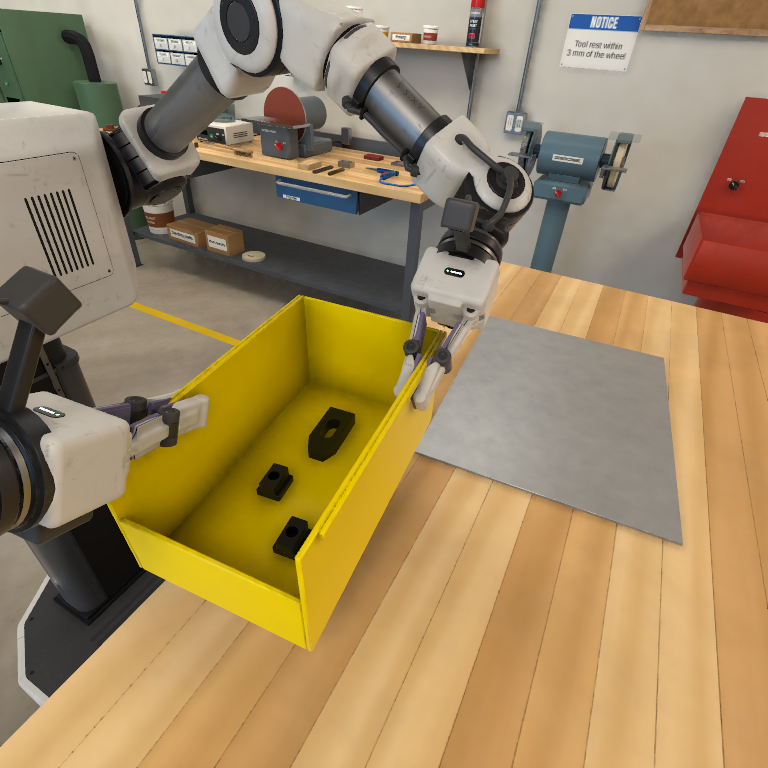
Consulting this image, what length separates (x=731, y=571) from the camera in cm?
46.6

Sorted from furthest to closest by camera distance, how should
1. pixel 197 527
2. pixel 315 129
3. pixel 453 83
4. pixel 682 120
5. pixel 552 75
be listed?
pixel 315 129, pixel 453 83, pixel 552 75, pixel 682 120, pixel 197 527

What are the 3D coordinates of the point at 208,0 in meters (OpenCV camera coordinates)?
(-1.076, -2.350, 2.848)

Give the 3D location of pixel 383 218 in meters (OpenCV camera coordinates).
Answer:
(-0.003, -1.085, 3.046)

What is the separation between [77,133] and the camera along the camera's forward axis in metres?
0.62

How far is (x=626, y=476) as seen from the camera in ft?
1.83

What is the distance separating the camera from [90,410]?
0.908 feet

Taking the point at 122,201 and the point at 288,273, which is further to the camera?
the point at 288,273

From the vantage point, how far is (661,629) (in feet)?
1.36

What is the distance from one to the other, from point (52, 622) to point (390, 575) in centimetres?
116.3

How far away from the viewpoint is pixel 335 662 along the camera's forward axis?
378 mm

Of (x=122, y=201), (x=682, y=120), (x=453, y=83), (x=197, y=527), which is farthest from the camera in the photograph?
(x=453, y=83)

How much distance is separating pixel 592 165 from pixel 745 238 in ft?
2.73

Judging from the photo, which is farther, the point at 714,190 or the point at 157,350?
the point at 157,350

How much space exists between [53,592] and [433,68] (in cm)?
278.4

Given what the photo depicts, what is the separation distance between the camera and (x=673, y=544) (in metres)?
0.49

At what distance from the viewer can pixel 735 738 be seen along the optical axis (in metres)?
0.35

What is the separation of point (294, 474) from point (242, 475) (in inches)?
1.96

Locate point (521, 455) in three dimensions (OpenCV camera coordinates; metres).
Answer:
(0.170, 0.089, 0.576)

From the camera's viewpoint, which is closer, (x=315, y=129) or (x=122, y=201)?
(x=122, y=201)

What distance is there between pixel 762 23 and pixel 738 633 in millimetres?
2469

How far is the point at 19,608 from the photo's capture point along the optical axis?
1422mm

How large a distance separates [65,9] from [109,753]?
4770 millimetres
